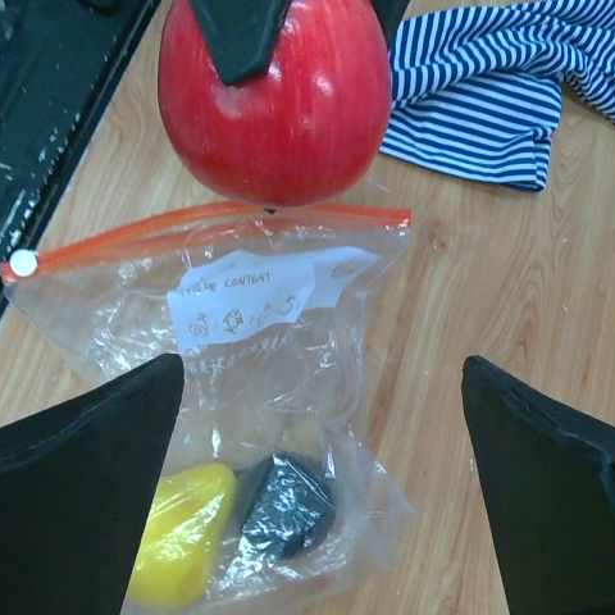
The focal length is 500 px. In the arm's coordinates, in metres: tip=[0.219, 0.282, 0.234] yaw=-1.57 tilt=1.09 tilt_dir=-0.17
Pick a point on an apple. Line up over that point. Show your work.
Apple: pixel (287, 137)
Going straight down, the gripper lands at: (238, 387)
Gap right in the image ≈ -0.015 m, after correcting for the viewing angle (in raw pixels, the point is right of the landing spot)
Gap up in the image ≈ 0.063 m
Image right, in the arm's axes = (cos(yaw), sin(yaw)) = (cos(-1.57), sin(-1.57)) = (0.001, -1.000)
Image up, in the arm's axes = (-sin(yaw), cos(yaw)) = (1.000, 0.001)
Move = gap right × image right + gap up × image up = -0.015 × (0.001, -1.000) + 0.063 × (1.000, 0.001) = (0.063, 0.015) m
New position = tip + move = (0.219, 0.282) + (0.063, 0.015) = (0.282, 0.297) m
Distance to move = √(0.063² + 0.015²) = 0.065 m
Lined up to begin with (within 0.02 m)? 0.065 ≥ 0.02, so no
